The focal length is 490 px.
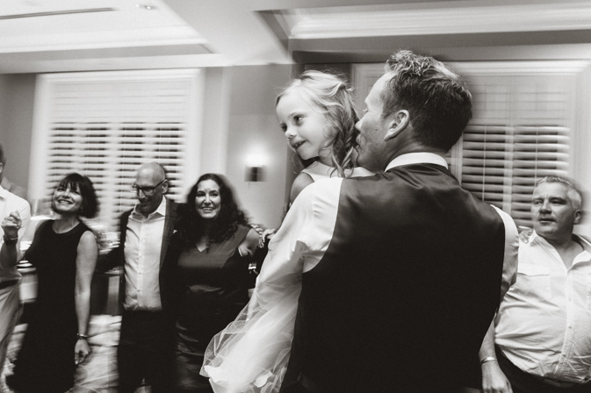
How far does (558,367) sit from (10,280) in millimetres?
3042

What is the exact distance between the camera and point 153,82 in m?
6.83

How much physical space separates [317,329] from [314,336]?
16 millimetres

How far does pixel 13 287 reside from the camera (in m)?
2.95

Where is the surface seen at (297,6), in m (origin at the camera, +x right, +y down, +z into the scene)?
(0.01, -1.67, 4.26)

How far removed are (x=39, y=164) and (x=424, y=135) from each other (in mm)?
7199

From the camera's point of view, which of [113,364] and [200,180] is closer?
[200,180]

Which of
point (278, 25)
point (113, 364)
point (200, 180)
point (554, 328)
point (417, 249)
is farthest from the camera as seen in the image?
point (278, 25)

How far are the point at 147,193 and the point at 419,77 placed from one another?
2279 millimetres

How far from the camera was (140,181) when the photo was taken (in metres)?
2.96

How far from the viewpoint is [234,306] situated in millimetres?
2643

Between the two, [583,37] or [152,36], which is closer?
[583,37]

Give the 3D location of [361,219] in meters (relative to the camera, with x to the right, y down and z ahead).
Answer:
(0.12, 0.04, 0.90)

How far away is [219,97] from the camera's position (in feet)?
21.5

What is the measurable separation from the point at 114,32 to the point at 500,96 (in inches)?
187

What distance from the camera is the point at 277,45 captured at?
17.1 ft

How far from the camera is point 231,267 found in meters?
2.68

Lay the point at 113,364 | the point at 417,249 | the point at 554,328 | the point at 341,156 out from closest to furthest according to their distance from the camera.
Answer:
1. the point at 417,249
2. the point at 341,156
3. the point at 554,328
4. the point at 113,364

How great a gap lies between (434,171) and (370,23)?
15.5 feet

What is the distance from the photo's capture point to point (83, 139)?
6.98 m

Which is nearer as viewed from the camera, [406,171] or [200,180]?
[406,171]

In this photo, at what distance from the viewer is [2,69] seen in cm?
672

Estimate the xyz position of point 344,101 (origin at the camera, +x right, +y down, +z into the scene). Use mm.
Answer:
(164, -318, 1630)
